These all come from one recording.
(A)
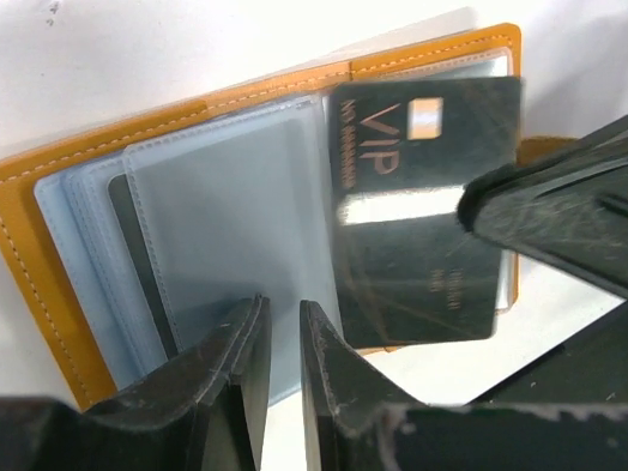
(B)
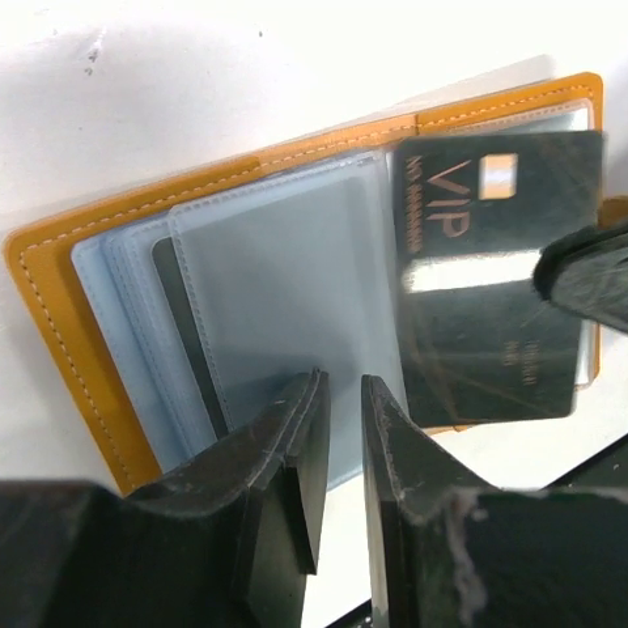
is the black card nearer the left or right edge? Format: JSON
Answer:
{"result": "right"}
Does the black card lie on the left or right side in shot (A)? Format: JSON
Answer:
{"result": "right"}
